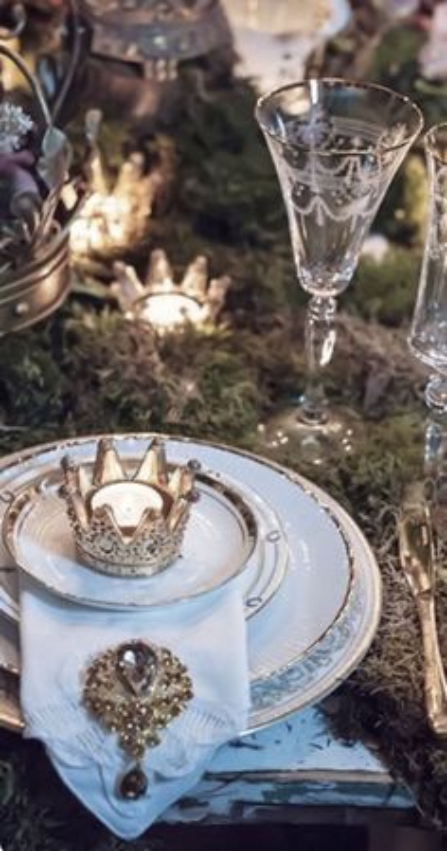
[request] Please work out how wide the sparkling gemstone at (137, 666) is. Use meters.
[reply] roughly 0.018 meters
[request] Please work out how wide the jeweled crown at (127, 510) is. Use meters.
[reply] roughly 0.067 meters
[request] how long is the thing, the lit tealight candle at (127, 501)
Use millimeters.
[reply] 34 millimeters.
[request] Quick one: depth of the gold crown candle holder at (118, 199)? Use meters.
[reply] I'd say 1.529 meters.
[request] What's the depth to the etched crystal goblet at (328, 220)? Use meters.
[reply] Roughly 1.327 meters from the viewpoint.
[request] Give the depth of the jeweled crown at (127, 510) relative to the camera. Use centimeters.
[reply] Somewhere near 121.9 centimeters.
